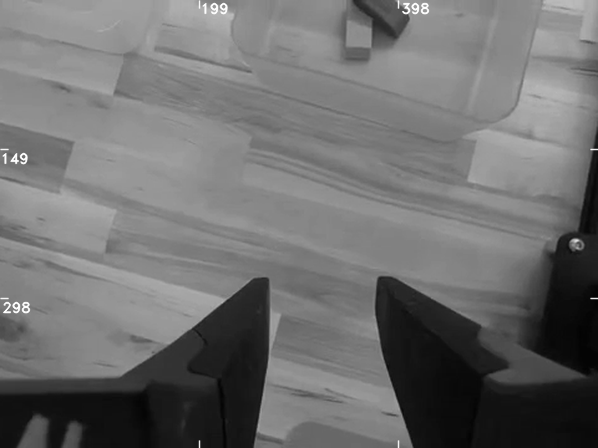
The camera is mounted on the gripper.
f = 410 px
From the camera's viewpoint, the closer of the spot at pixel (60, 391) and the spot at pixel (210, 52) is the spot at pixel (60, 391).
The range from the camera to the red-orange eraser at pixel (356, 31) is 31.7 centimeters.
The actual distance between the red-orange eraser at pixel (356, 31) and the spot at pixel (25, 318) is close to 34.0 centimeters.
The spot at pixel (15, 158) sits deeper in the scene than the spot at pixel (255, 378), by 23.3 centimeters.
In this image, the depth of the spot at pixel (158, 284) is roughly 30.5 centimeters.
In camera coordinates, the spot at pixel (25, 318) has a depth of 30.3 centimeters.
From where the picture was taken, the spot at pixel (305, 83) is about 28.0 centimeters away.
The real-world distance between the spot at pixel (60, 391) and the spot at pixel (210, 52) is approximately 33.3 centimeters.
